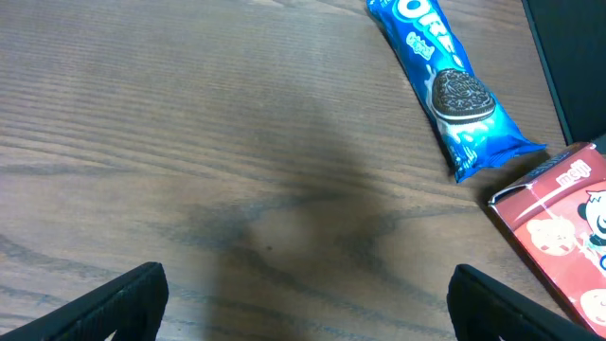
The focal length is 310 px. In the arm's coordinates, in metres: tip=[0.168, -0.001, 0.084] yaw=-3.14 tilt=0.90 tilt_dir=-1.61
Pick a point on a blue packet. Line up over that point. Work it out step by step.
Blue packet: at (483, 137)
Where the gripper would land: (292, 297)
Gap right in the image ≈ 0.119 m
Gap up in the image ≈ 0.095 m
Image right, in the arm's axes = (cos(yaw), sin(yaw)) = (cos(-3.14), sin(-3.14)) = (-1.000, -0.002)
Image up, in the arm's axes = (-sin(yaw), cos(yaw)) = (0.002, -1.000)
Move = gap right * image right + gap up * image up = 0.119 * (-1.000, -0.002) + 0.095 * (0.002, -1.000) = (-0.119, -0.095) m
New position = tip + move = (0.168, -0.001) + (-0.119, -0.095) = (0.049, -0.096) m
Length of the move = sqrt((-0.119)^2 + (-0.095)^2) = 0.152 m
Lined up before the move (within 0.02 m)? 0.152 >= 0.02, so no
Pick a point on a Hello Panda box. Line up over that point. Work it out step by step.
Hello Panda box: at (550, 207)
Where the gripper would land: (292, 297)
Gap right in the image ≈ 0.146 m
Gap up in the image ≈ 0.047 m
Image right, in the arm's axes = (cos(yaw), sin(yaw)) = (cos(-3.14), sin(-3.14)) = (-1.000, -0.002)
Image up, in the arm's axes = (-sin(yaw), cos(yaw)) = (0.002, -1.000)
Move = gap right * image right + gap up * image up = 0.146 * (-1.000, -0.002) + 0.047 * (0.002, -1.000) = (-0.146, -0.047) m
New position = tip + move = (0.168, -0.001) + (-0.146, -0.047) = (0.022, -0.048) m
Length of the move = sqrt((-0.146)^2 + (-0.047)^2) = 0.153 m
Lined up before the move (within 0.02 m)? 0.153 >= 0.02, so no
